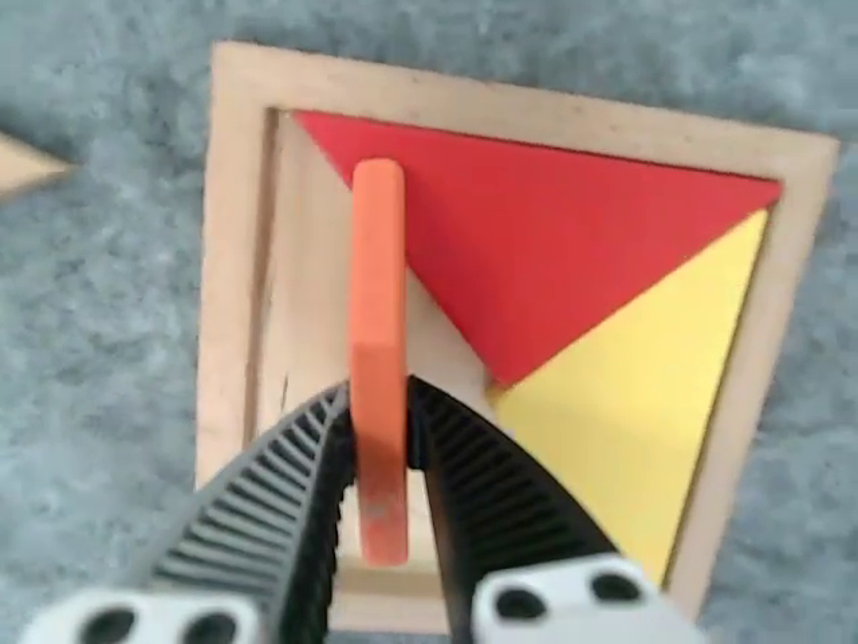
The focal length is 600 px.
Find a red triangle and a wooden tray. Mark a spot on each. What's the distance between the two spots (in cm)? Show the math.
Red triangle: pixel (538, 227), depth ≈ 12.1 cm
Wooden tray: pixel (229, 269), depth ≈ 11.8 cm
Gap in the image plane ≈ 6.1 cm
Depth gap = 12.1 − 11.8 = 0.3 cm
Straight-line distance = √(gap in the image plane² + depth gap²) = √(6.1² + 0.3²) = 6.1 cm
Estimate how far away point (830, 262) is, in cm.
13.9
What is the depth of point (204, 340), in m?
0.121
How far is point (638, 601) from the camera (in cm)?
7.3
